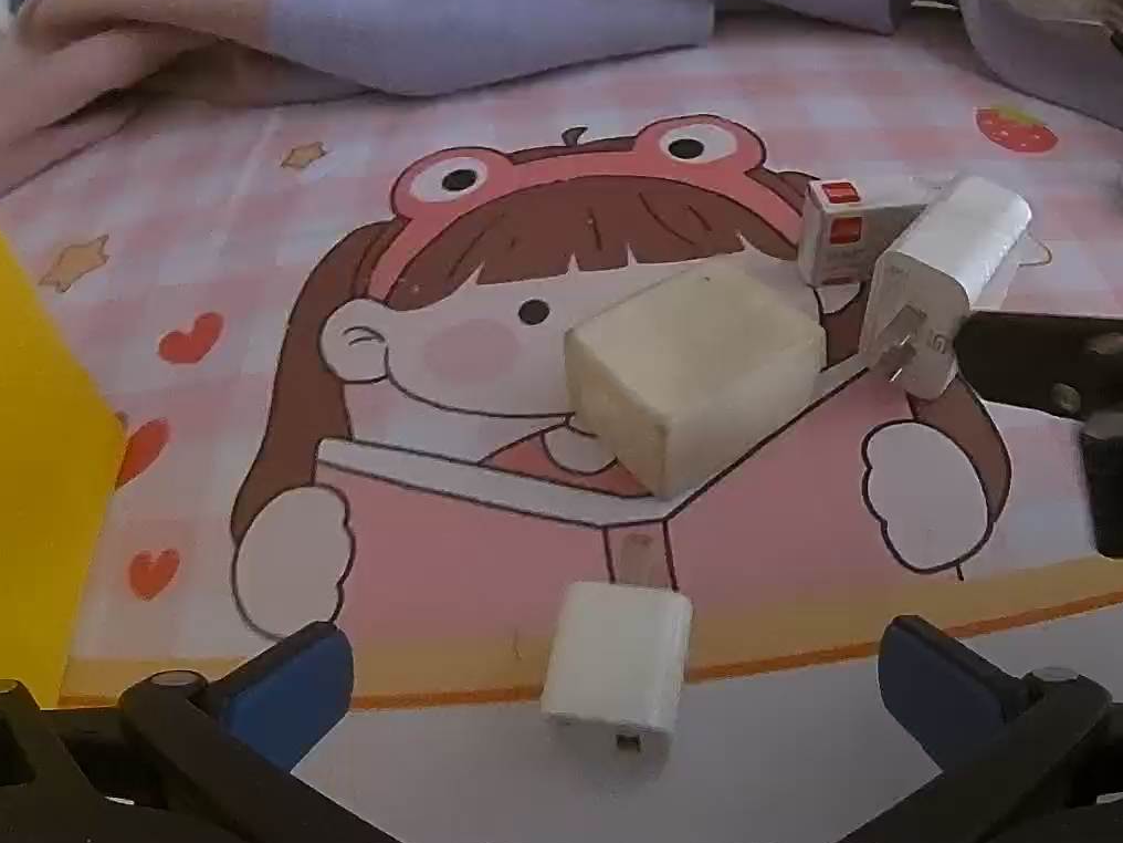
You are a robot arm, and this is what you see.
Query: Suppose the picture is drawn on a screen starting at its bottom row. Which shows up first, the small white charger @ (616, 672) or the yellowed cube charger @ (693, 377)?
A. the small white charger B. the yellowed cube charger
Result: A
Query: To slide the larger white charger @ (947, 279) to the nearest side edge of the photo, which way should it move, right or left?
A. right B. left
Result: A
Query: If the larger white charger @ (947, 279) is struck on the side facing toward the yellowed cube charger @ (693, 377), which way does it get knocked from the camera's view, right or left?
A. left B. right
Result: B
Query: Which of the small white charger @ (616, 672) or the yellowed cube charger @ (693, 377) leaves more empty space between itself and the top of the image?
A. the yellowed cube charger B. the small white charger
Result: B
